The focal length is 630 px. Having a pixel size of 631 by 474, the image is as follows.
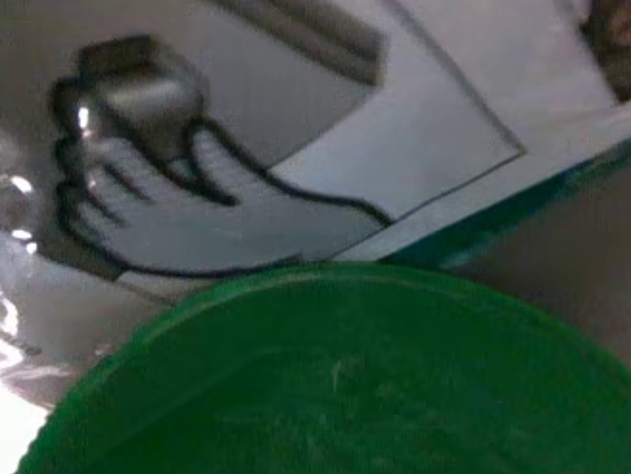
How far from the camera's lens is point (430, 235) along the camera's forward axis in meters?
0.060

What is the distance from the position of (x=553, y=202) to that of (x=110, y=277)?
4.5 centimetres

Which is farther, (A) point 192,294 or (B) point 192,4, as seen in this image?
(A) point 192,294

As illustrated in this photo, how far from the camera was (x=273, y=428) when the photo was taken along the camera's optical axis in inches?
2.39

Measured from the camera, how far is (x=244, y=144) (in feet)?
0.167

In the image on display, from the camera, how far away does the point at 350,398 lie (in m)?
0.062

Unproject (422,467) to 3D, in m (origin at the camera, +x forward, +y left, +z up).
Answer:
(0.060, -0.011, -0.023)

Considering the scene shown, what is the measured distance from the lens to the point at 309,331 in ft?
0.207

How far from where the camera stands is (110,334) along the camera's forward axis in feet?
0.223

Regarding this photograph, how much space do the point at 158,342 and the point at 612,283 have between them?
0.167 feet

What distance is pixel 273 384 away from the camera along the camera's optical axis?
62 mm

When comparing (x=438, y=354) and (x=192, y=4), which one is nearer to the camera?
(x=192, y=4)

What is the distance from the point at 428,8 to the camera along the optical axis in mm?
43

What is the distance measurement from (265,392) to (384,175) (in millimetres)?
25

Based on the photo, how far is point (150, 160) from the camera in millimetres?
52

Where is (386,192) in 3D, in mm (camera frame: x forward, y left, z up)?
(56, -6, 4)

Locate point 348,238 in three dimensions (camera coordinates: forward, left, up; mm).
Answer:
(60, -3, 0)

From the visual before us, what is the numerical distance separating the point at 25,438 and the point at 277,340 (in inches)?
1.69
